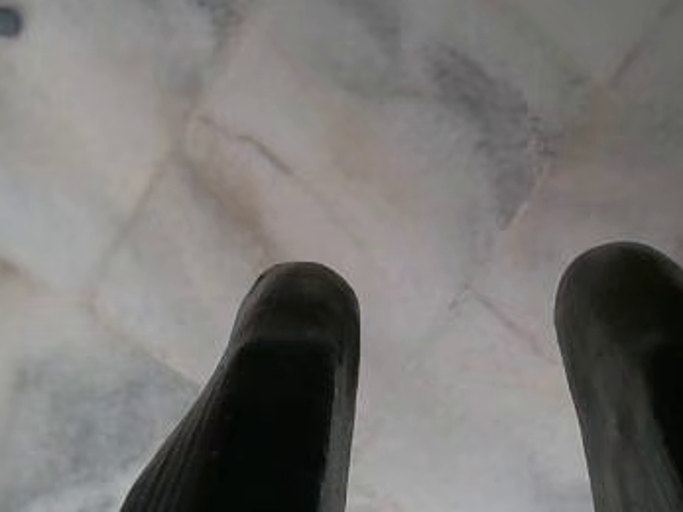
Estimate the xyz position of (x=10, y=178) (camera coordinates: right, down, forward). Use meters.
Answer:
(-0.301, -0.071, 0.765)

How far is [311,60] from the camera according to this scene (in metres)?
0.68

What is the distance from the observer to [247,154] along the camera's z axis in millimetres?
696

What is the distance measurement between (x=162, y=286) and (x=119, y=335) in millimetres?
62

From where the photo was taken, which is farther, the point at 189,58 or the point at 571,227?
the point at 189,58

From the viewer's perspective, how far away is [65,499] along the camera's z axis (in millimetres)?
760

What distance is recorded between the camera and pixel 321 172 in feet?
2.23

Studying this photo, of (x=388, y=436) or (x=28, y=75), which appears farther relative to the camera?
(x=28, y=75)

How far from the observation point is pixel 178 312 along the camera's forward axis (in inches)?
28.44

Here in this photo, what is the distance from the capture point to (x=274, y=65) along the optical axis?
686 mm

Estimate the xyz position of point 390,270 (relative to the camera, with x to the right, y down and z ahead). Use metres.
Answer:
(0.041, 0.013, 0.667)

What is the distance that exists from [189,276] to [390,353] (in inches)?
7.45

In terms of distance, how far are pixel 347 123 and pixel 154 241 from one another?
20.1 cm

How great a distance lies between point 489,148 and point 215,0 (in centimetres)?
26.5

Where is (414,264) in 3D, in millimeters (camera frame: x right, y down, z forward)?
(60, 8, 661)

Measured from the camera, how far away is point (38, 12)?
75.1cm

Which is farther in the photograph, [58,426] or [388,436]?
[58,426]

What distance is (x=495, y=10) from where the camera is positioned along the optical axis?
24.99 inches

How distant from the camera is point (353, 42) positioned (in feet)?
2.19

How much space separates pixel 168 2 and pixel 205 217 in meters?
0.19

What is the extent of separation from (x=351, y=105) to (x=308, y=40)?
0.07 meters
